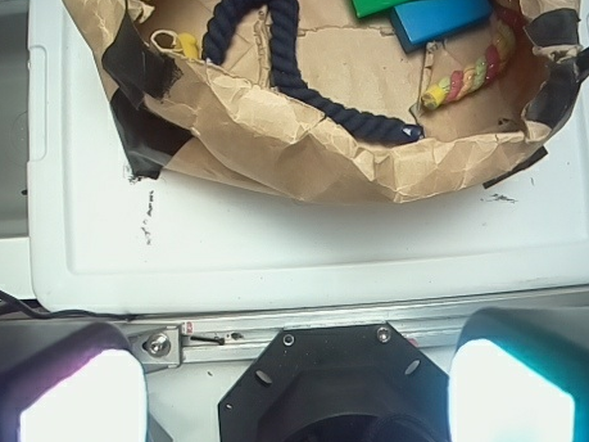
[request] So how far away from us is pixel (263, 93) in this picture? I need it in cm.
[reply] About 17.2 cm.
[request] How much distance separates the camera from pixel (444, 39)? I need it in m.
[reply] 0.285 m.
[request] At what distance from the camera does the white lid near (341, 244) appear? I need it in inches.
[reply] Estimated at 11.3 in.
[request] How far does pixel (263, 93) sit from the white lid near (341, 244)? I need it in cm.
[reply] Just about 14.1 cm.
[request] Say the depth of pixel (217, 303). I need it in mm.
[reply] Roughly 286 mm.
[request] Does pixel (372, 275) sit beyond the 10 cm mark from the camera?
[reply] Yep
